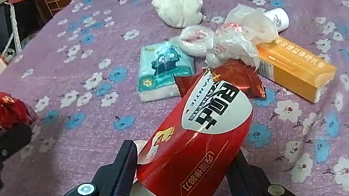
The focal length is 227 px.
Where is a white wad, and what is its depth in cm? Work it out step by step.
Location: (179, 8)
Opposite edges: (157, 13), (202, 3)
Size in the image = √((202 - 157)² + (13 - 3)²) = 46 px
Real size ≈ 6.6 cm
Distance from the camera = focal length · real size / size in the image = 227 · 6.6 / 46 = 32.6 cm
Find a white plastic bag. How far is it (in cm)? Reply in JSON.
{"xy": [231, 39], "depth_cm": 18.3}
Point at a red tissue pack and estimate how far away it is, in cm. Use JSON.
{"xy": [194, 154], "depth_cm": 9.6}
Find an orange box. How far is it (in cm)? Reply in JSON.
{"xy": [293, 65], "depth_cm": 18.2}
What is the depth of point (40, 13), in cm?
116.3
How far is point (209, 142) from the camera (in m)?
0.098
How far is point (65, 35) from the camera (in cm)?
39.6
